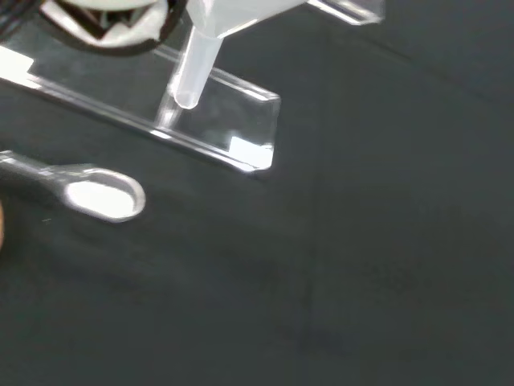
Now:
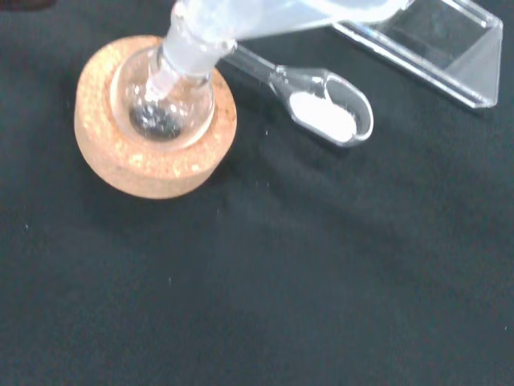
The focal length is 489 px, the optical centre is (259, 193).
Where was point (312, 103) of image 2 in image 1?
[88, 190]
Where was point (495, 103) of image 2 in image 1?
[269, 165]
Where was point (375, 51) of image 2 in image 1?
[160, 137]
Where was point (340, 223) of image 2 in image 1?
[115, 286]
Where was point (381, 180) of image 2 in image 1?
[158, 244]
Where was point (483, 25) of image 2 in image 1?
[262, 101]
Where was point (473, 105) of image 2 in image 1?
[249, 170]
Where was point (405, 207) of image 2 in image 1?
[180, 264]
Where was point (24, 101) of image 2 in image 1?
out of view
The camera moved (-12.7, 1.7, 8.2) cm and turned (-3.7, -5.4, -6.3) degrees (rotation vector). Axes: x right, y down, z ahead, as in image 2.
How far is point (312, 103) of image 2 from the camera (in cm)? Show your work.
Same point in image 1: (88, 190)
Lens distortion: small
Corrected for the turn = (88, 190) rotated by (3.7, 5.4, 6.3) degrees = (141, 143)
Disparity in x = 141 - 312 = -171 px
Pixels from centre = 141 - 259 = -118 px
Depth = (focal length * move right - pixels from centre * move ahead) / disparity = (489 * (-12.7) - (-118) * 8.2) / (-171) = (-6210.3 - (-967.6)) / (-171) = -5242.7 / (-171) = 30.7 cm
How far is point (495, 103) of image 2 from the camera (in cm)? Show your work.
Same point in image 1: (269, 165)
Lens distortion: small
Corrected for the turn = (269, 165) rotated by (3.7, 5.4, 6.3) degrees = (320, 137)
Disparity in x = 320 - 495 = -175 px
Pixels from centre = 320 - 259 = 61 px
Depth = (focal length * move right - pixels from centre * move ahead) / disparity = (489 * (-12.7) - 61 * 8.2) / (-175) = (-6210.3 - 500.2) / (-175) = -6710.5 / (-175) = 38.3 cm
